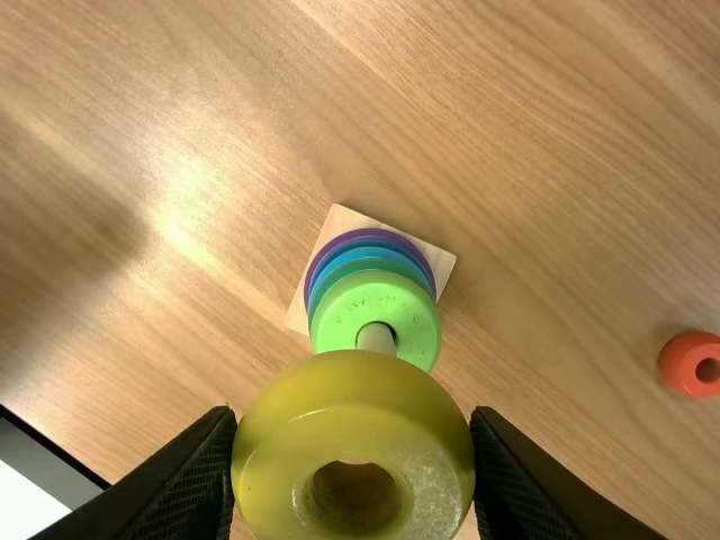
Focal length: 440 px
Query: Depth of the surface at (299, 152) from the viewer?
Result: 27.7 cm
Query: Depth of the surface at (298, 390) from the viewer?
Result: 7.9 cm
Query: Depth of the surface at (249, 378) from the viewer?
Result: 30.4 cm
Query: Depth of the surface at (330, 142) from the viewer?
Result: 27.6 cm
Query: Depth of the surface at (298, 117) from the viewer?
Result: 27.4 cm
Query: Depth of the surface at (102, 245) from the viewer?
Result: 28.9 cm
